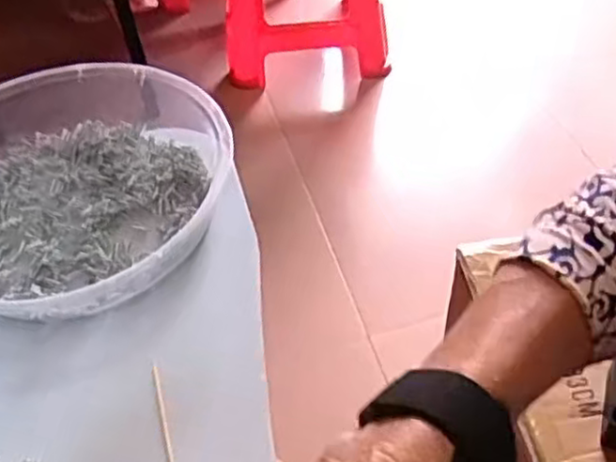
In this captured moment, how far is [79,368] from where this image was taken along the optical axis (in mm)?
368

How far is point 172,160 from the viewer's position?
1.483 feet

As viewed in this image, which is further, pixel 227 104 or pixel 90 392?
pixel 227 104

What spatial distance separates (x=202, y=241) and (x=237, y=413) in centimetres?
10.2

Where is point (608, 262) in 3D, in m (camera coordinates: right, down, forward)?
(0.124, 0.013, 0.281)

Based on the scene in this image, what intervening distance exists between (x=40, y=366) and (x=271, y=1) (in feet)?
6.945

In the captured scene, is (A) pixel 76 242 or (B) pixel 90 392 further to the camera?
(A) pixel 76 242

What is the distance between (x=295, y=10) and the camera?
7.717 feet

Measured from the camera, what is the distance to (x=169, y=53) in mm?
2263

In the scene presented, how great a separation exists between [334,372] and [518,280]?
3.204 feet

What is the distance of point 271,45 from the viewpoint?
177.1 centimetres

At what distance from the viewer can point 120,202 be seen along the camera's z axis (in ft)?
1.422

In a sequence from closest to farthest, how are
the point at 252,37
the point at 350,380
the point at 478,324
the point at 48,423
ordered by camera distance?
1. the point at 478,324
2. the point at 48,423
3. the point at 350,380
4. the point at 252,37

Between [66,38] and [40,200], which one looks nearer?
[40,200]

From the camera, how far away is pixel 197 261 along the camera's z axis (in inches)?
15.61

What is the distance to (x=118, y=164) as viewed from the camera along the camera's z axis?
454mm

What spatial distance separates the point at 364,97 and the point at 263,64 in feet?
0.924

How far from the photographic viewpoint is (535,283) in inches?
11.00

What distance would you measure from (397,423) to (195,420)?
0.439 ft

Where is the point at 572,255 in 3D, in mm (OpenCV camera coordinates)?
(109, 10, 282)

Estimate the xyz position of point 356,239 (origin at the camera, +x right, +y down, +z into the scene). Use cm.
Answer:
(14.2, 2.5, 202.7)

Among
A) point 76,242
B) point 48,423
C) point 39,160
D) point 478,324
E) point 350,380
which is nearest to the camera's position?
point 478,324

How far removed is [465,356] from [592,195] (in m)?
0.104
